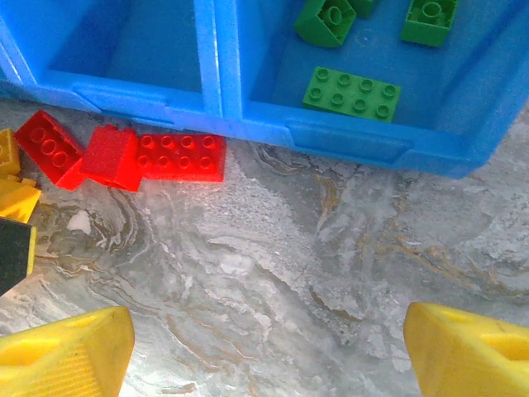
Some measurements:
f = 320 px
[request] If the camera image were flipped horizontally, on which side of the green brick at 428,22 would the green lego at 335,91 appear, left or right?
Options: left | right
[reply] right
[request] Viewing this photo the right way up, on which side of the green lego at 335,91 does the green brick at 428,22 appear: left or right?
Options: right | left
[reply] right
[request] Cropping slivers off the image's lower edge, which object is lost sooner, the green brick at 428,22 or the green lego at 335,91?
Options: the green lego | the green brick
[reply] the green lego
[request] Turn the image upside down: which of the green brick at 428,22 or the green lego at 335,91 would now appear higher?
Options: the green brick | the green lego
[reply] the green lego
